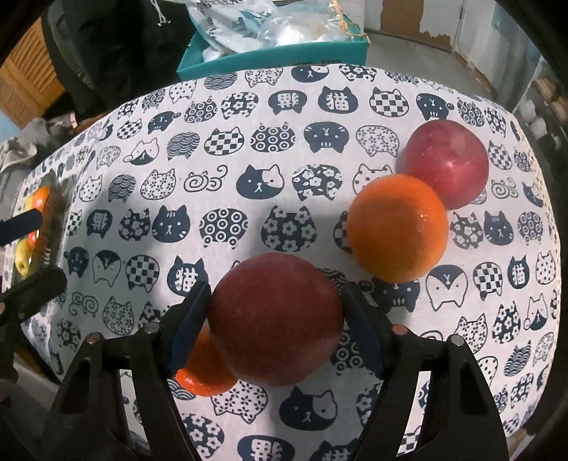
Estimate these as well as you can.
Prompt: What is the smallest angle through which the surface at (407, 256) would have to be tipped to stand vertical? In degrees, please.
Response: 55

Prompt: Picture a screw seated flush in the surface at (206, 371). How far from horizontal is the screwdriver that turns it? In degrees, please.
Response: 65

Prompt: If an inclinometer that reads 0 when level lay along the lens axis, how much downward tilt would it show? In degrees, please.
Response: 74

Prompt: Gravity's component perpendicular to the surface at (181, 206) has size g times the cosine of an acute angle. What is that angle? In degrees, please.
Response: 0

